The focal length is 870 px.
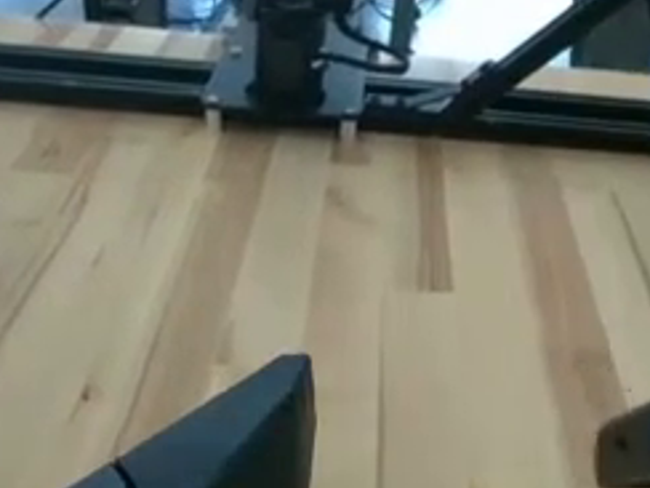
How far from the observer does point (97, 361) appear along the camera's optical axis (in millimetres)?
466

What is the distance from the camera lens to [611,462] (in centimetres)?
25.0

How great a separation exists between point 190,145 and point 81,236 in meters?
0.140

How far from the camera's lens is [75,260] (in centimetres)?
54.3

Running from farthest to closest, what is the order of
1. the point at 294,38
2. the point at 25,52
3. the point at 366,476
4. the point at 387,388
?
the point at 25,52 → the point at 294,38 → the point at 387,388 → the point at 366,476

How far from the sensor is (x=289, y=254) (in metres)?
0.558

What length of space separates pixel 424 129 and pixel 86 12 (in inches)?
83.61

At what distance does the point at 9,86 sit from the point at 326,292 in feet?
1.167

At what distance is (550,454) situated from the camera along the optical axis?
419 millimetres

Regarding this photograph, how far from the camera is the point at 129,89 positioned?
718 millimetres

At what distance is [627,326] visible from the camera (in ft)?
1.673

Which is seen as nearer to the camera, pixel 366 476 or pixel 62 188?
pixel 366 476

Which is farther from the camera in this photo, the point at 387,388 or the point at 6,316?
the point at 6,316

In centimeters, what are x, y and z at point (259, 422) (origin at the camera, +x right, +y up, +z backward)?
(-0.6, -1.7, -8.4)

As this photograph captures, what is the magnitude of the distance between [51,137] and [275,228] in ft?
0.674

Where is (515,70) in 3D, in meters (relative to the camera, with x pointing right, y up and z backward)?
(0.157, 0.142, -0.693)

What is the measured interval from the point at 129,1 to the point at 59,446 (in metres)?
2.250

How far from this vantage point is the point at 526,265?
22.11 inches

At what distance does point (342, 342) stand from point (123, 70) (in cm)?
37.3

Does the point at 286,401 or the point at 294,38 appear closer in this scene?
the point at 286,401

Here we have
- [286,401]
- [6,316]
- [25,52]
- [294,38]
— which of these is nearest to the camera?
[286,401]

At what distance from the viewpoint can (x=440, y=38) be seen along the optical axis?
9.582 ft

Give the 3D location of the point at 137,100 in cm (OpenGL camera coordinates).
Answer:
(-14.9, 11.6, -71.8)
